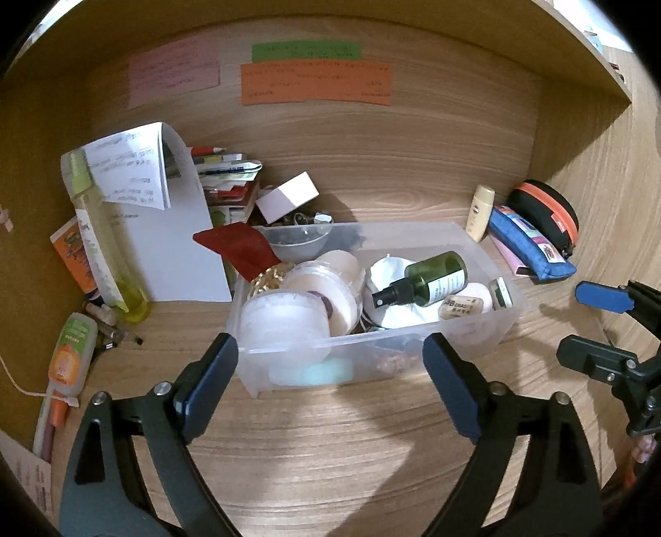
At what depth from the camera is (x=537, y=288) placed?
303 millimetres

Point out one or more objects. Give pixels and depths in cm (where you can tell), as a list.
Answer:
- tall yellow-green bottle (103, 240)
- clear plastic bin (463, 331)
- cream tube (479, 213): 37.0 cm
- wood-grain desk (331, 446): 16.1 cm
- black hard case (545, 211): 29.2 cm
- curled white sheet (165, 231): 22.7 cm

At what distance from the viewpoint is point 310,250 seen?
0.987 ft

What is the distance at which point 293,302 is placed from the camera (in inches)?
6.34

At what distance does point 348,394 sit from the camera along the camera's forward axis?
0.656 ft

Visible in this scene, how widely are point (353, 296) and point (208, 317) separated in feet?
0.592

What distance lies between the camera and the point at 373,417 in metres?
0.182

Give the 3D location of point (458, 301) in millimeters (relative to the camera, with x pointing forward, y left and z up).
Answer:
(211, -117, -31)

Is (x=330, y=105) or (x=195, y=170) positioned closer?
(x=195, y=170)

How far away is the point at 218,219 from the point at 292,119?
16.8cm

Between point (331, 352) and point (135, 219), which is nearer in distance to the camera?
point (331, 352)

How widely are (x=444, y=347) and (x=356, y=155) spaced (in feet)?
1.035

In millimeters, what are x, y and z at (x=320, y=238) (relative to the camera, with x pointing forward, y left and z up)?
(292, 11, 33)

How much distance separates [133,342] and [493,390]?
1.079 ft

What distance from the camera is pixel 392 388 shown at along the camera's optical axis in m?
0.204

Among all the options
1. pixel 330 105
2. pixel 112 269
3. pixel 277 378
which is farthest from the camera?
pixel 330 105

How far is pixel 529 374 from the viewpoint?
0.635ft

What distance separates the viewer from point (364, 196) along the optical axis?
380mm
